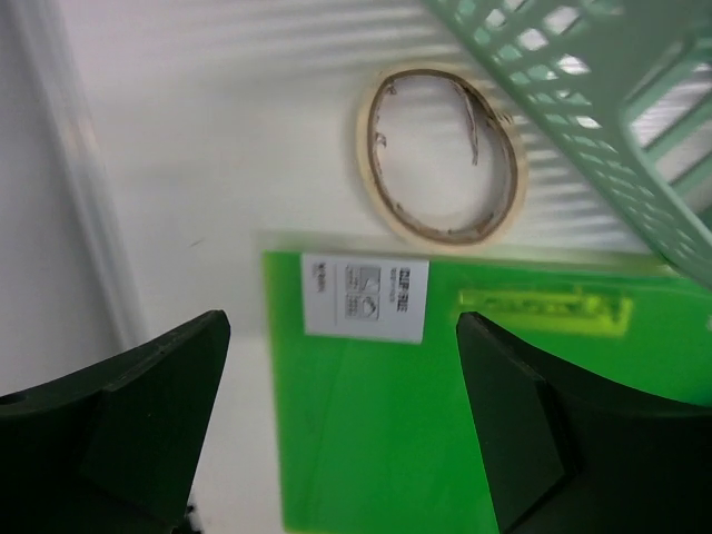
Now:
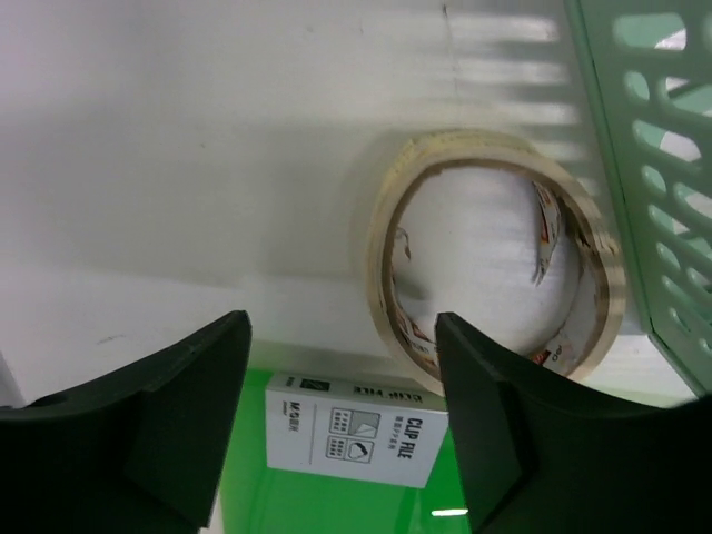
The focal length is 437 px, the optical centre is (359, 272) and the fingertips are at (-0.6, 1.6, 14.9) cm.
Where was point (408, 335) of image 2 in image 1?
[393, 205]
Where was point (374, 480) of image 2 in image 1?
[384, 338]
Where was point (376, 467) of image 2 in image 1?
[384, 324]
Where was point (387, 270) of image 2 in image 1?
[371, 150]
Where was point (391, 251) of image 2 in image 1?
[372, 139]
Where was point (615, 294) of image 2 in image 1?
[519, 153]
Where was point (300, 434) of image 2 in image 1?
[327, 294]
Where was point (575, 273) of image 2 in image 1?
[498, 152]
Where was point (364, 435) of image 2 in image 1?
[371, 290]
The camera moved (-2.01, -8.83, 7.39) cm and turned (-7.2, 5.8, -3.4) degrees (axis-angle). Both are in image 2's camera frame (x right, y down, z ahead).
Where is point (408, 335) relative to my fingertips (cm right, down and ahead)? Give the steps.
In image 1: (393, 205)
Lens distortion: small
Without the rotation = (393, 205) rotated by (7.2, -5.8, 3.4) degrees = (355, 149)
Parallax in y = 149 - 335 = -186 px
Pixels from centre = 149 - 272 = -123 px
Depth = (focal length × move down - pixels from centre × move ahead) / parallax = (437 × (-8.83) - (-123) × 7.39) / (-186) = (-3858.71 - (-908.97)) / (-186) = -2949.74 / (-186) = 15.9 cm
Right of the camera = (x - centre x) × depth / focal length = (408 - 359) × 15.9 / 437 = 1.8 cm
Down from the camera = (y - centre y) × depth / focal length = (335 - 272) × 15.9 / 437 = 2.3 cm
Offset = (right, down, depth) - fingertips = (1.8, 2.3, 15.9) - (-0.6, 1.6, 14.9) = (2.4, 0.7, 1.0) cm
Between the fingers? maybe
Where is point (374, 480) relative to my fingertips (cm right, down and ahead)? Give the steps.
In image 1: (384, 338)
Lens distortion: small
Without the rotation = (384, 338) rotated by (7.2, -5.8, 3.4) degrees = (337, 283)
Parallax in y = 283 - 480 = -197 px
Pixels from centre = 283 - 272 = 11 px
Depth = (focal length × move down - pixels from centre × move ahead) / parallax = (437 × (-8.83) - 11 × 7.39) / (-197) = (-3858.71 - 81.29) / (-197) = -3940 / (-197) = 20.0 cm
Right of the camera = (x - centre x) × depth / focal length = (374 - 359) × 20.0 / 437 = 0.7 cm
Down from the camera = (y - centre y) × depth / focal length = (480 - 272) × 20.0 / 437 = 9.5 cm
Offset = (right, down, depth) - fingertips = (0.7, 9.5, 20.0) - (-0.6, 1.6, 14.9) = (1.3, 7.9, 5.1) cm
Between the fingers? no
